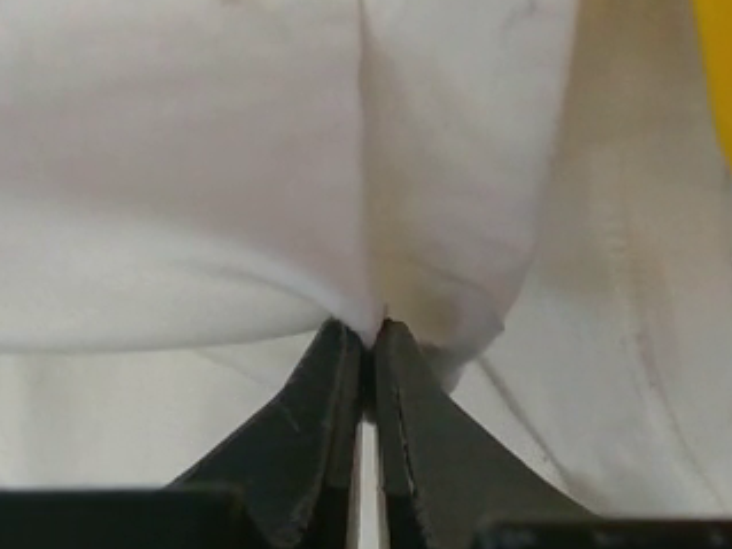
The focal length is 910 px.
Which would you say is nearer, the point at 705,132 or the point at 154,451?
the point at 705,132

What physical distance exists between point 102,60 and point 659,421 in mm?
163

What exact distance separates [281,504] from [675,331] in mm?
155

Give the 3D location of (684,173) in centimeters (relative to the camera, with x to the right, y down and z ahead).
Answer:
(7.1, -2.3, 19.9)

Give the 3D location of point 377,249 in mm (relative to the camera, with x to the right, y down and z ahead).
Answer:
(3, -6, 222)

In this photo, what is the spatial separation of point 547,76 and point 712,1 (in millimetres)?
68

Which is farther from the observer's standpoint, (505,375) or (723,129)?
(505,375)

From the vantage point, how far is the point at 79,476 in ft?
0.858

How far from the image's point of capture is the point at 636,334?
213 mm

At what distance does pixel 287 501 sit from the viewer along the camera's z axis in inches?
3.04

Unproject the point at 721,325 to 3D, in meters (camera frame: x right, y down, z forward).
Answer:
(0.082, 0.012, 0.207)

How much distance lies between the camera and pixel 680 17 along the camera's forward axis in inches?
7.47

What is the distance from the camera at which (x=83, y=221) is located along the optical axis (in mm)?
217

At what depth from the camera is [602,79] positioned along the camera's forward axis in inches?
7.77

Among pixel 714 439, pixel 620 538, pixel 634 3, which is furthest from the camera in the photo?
pixel 714 439

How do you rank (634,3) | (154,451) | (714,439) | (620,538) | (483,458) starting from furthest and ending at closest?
(154,451), (714,439), (634,3), (483,458), (620,538)

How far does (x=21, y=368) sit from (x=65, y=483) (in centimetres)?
3.5

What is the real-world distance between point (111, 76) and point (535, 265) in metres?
0.115

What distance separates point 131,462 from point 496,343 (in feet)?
0.363

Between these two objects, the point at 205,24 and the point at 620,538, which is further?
the point at 205,24

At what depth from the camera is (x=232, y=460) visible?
0.089 metres

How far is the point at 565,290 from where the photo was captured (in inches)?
8.42

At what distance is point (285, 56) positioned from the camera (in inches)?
8.54
